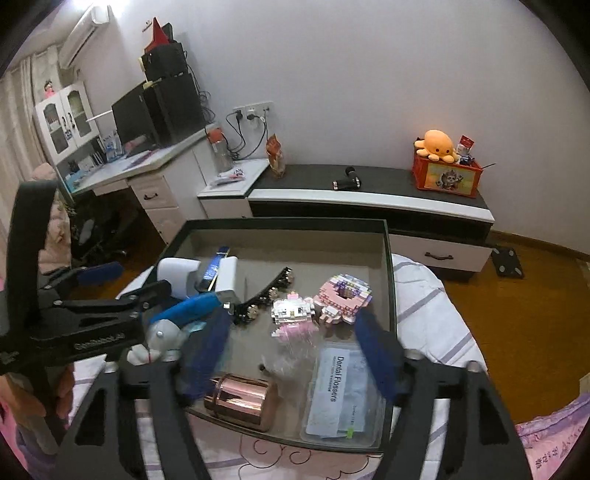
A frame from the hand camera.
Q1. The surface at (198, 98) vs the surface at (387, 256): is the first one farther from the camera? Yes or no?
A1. yes

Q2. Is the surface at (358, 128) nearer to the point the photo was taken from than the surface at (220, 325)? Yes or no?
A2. no

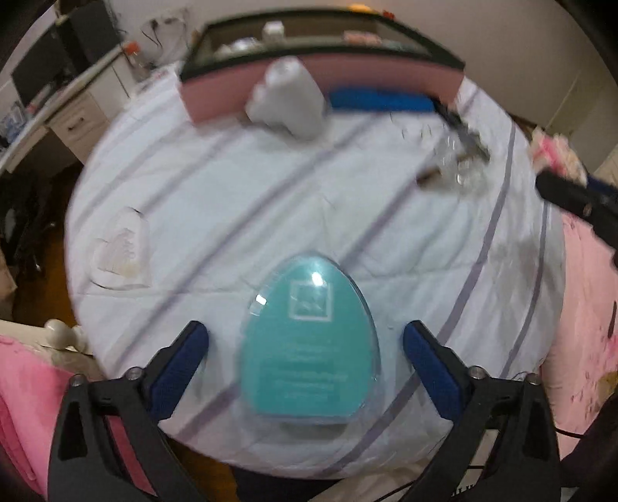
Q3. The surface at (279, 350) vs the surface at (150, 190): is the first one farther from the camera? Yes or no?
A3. no

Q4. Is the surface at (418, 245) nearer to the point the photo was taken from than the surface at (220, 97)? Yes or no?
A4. yes

